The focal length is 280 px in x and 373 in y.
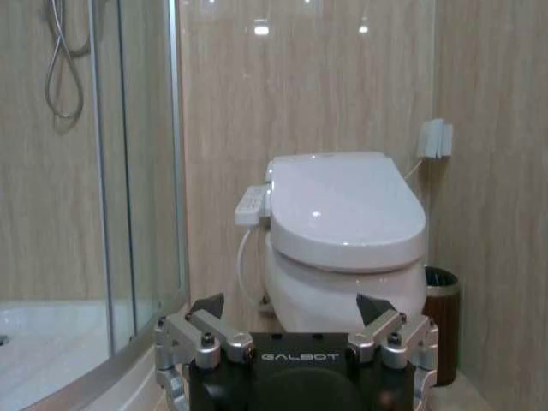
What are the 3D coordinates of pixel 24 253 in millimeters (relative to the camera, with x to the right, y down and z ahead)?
(-1146, 151, 1257)

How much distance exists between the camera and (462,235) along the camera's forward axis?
1.03m

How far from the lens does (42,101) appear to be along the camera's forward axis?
1.22 metres

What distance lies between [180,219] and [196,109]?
1.221ft

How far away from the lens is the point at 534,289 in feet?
2.44

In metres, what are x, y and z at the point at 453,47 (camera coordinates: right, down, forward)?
(0.677, -0.466, 1.074)

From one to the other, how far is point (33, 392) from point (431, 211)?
1.51m

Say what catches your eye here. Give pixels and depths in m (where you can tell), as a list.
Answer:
- small brown bin [443,323]
- control panel [251,203]: 0.826 m
- white toilet [343,236]: 0.553 m
- glass shower door [137,170]
- hose [64,59]: 1.212 m
- white tray [50,342]: 1.065 m

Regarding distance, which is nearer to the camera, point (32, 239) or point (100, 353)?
point (100, 353)

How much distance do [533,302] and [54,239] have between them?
176.8 cm

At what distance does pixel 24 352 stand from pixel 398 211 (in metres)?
1.32

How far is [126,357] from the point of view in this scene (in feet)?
2.69

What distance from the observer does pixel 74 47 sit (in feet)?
3.97

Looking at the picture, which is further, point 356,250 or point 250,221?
point 250,221

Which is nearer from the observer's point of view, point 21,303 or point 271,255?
point 271,255

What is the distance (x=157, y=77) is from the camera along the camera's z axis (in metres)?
1.21

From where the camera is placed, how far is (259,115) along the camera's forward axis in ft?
4.03

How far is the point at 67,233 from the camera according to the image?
1.25 meters
